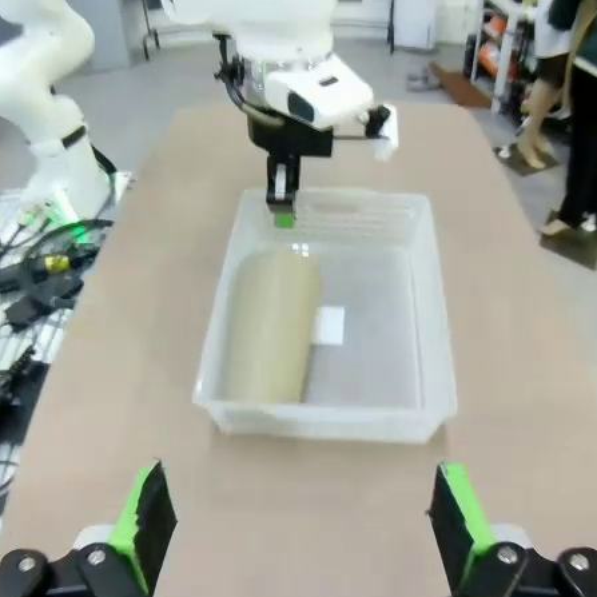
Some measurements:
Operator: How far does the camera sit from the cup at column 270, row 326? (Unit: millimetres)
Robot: 417 mm
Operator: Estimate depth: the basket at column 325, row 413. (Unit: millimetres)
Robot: 375 mm
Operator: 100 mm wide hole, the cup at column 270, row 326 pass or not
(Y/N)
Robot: Y
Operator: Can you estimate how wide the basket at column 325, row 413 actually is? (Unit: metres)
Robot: 0.215 m
